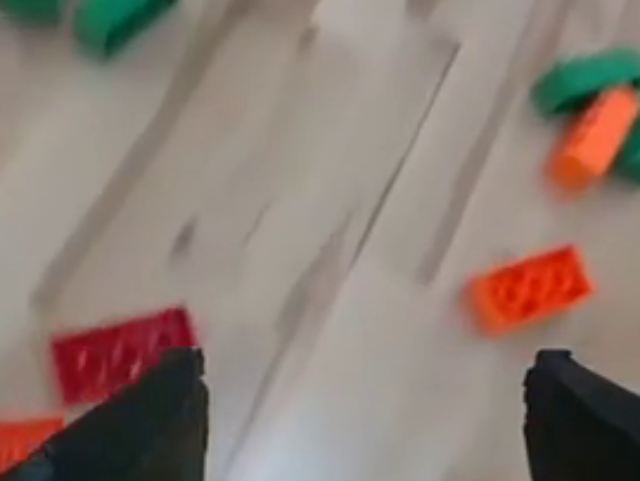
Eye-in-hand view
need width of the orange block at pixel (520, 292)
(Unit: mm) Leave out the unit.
31
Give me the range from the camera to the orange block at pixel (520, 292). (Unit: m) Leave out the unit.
0.41
